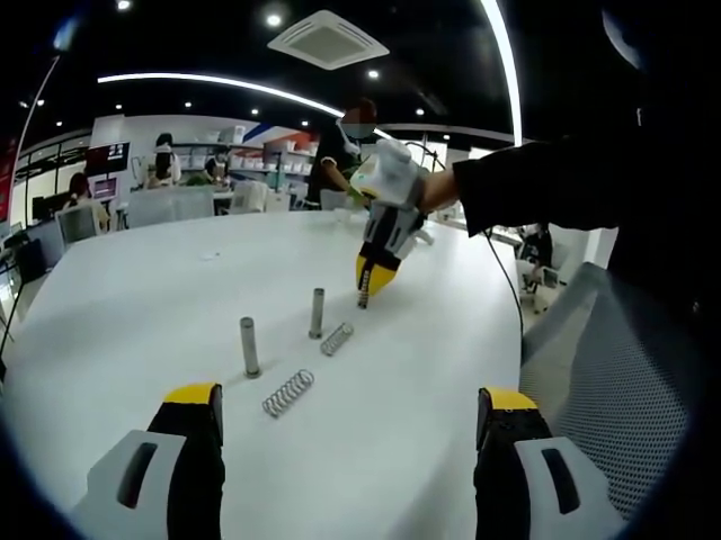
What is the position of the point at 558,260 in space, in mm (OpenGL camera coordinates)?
(3339, 314, -2926)

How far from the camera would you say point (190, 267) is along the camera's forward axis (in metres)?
0.384

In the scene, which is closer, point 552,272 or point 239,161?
point 552,272

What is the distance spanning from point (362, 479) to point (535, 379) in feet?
0.793

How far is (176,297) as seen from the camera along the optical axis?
0.277 metres

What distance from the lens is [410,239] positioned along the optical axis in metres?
0.295

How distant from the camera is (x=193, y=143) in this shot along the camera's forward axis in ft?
9.672

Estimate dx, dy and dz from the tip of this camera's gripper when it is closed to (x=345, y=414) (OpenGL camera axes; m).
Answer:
(-0.014, -0.050, -0.053)

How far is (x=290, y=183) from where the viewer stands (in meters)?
3.982

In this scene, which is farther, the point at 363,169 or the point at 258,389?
the point at 363,169

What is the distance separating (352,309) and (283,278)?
146 mm

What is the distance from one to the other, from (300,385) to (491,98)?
13.691 ft

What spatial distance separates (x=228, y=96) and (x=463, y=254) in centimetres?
471.3

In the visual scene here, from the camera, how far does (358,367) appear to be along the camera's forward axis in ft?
0.737

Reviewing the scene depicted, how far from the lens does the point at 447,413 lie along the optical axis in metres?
0.176

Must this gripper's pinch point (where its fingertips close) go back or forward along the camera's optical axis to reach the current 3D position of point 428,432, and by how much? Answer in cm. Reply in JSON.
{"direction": "forward", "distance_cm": 4.1}

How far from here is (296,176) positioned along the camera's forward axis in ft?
13.342

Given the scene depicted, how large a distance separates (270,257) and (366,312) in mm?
279

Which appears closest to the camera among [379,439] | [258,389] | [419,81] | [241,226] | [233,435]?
[233,435]

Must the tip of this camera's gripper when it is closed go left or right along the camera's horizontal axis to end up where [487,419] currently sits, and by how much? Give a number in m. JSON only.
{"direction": "right", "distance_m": 0.049}

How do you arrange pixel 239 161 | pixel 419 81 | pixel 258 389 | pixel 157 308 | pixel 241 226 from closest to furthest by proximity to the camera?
pixel 258 389, pixel 157 308, pixel 241 226, pixel 419 81, pixel 239 161

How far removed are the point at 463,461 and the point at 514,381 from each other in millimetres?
136

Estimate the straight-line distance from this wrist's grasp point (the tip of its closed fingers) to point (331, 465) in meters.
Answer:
0.069

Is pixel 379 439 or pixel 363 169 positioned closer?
pixel 379 439

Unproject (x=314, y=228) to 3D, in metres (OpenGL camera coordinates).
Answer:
(-0.162, 0.190, -0.875)

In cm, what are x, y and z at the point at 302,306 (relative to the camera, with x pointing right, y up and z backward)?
(-7.7, -3.8, -32.2)

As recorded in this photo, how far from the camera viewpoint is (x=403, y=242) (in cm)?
29.4
